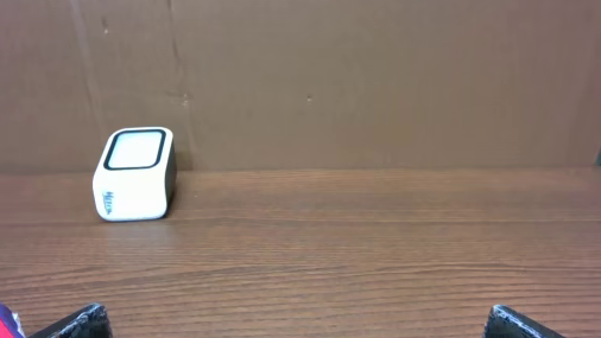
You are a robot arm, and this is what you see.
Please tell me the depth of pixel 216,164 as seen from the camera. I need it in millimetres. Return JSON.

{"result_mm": 646}

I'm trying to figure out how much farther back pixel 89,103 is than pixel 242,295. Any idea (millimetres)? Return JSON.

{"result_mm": 242}

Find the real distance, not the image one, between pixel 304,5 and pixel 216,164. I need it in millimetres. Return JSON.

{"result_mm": 283}

